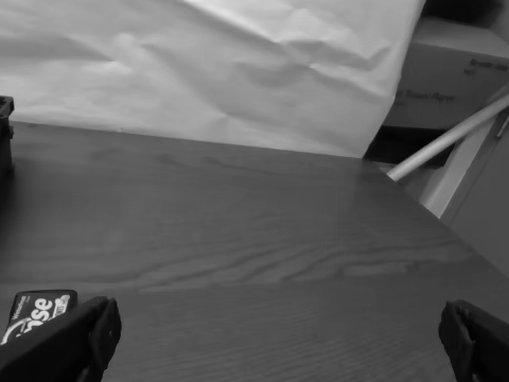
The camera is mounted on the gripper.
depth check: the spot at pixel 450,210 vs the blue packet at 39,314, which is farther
The spot at pixel 450,210.
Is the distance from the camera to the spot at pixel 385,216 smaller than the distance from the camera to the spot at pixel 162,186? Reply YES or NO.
NO.
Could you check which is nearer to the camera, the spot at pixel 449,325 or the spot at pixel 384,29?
The spot at pixel 449,325.
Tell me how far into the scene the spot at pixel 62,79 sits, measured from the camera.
52.2 centimeters.
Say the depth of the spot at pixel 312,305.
34.6 centimeters.
